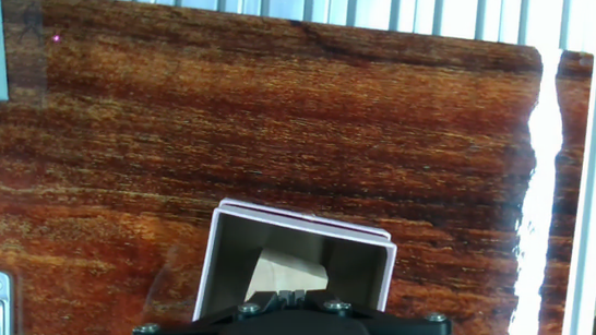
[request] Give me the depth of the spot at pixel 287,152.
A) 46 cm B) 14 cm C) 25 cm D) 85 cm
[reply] A)
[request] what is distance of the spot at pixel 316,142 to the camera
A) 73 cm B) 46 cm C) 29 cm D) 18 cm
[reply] B)
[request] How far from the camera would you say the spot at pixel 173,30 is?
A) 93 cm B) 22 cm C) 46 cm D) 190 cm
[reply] C)
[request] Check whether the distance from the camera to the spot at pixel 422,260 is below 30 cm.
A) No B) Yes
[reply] A)
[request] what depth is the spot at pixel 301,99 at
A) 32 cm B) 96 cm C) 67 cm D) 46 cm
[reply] D)
